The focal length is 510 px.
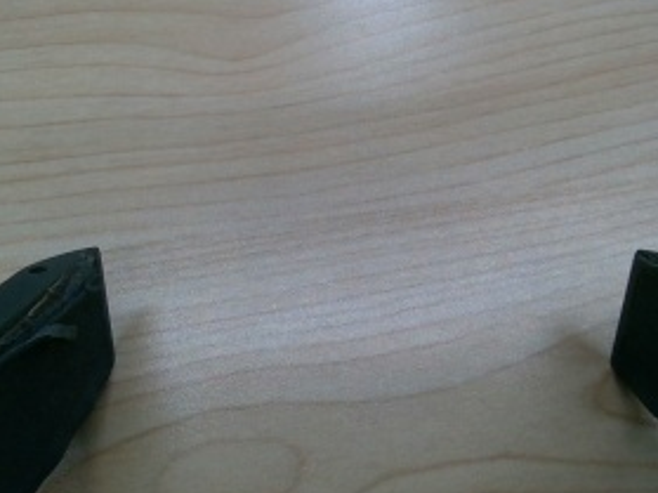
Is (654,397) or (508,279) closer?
(654,397)

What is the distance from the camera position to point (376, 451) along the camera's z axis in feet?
0.295

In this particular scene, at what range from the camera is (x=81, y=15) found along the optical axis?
134 mm

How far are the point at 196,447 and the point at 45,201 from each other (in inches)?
2.49

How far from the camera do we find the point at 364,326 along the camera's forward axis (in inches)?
3.93

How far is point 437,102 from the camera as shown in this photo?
0.405 feet

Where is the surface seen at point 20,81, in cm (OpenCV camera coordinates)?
(-7.7, -4.1, 12.4)

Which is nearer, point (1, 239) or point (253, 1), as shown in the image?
point (1, 239)

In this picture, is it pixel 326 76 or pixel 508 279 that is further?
pixel 326 76

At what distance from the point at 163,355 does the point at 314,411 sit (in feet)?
0.101

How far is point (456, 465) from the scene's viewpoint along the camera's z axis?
0.293 feet

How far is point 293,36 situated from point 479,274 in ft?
0.250

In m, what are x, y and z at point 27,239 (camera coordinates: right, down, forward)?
(-0.064, -0.002, 0.106)

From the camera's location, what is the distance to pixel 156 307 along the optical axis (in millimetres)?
100

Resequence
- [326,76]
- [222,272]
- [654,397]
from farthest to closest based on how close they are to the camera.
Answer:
[326,76], [222,272], [654,397]

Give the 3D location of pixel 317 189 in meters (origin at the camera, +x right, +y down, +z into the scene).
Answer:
(-0.003, -0.012, 0.113)

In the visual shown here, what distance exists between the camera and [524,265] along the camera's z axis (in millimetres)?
106

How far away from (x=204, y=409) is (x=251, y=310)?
21 millimetres

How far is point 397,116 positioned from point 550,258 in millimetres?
47

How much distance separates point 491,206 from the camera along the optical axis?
112 millimetres

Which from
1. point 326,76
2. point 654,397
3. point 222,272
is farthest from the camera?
point 326,76

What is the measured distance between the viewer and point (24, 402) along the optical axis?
0.063 m

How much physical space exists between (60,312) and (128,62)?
0.081 m
